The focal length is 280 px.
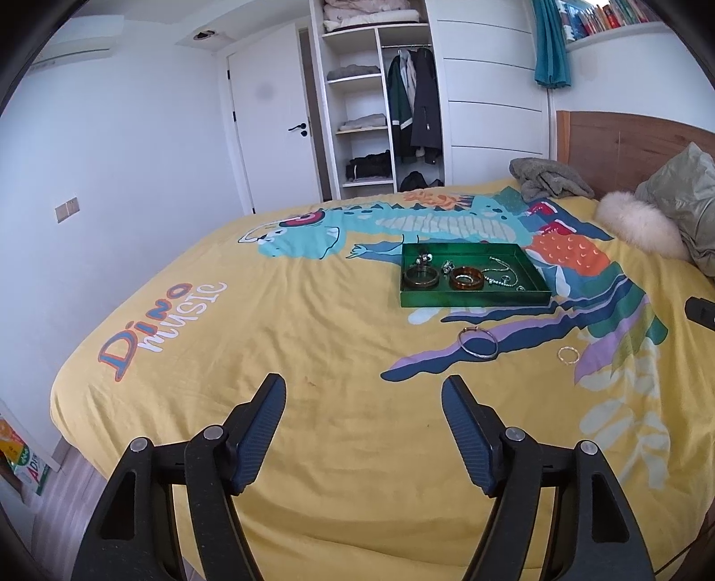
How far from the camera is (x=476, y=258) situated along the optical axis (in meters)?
0.624

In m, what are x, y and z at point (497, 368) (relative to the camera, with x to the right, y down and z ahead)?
(0.195, 0.094, 0.360)

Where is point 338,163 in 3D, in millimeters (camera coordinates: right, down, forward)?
(-167, -939, 1663)

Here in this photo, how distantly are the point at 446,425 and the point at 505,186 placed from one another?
1232mm

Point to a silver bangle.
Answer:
(479, 343)

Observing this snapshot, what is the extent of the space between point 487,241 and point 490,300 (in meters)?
0.278

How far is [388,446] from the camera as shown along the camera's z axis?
0.293 m

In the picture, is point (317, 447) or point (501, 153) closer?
point (317, 447)

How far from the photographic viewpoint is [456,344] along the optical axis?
41.1cm

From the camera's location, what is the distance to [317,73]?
1.331 metres

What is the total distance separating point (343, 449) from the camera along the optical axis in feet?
0.972

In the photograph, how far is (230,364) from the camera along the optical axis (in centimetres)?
42.3

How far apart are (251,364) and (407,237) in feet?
1.787

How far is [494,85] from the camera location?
3.700ft

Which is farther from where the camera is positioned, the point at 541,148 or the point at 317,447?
the point at 541,148

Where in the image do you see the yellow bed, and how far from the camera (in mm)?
(285, 321), 514 mm

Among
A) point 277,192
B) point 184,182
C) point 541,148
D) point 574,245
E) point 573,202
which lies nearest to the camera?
point 574,245

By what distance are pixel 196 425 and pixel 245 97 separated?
8.620ft

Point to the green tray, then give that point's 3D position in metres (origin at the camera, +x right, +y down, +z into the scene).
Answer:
(473, 298), at (0.201, -0.010, 0.474)

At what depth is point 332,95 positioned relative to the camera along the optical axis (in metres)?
1.459
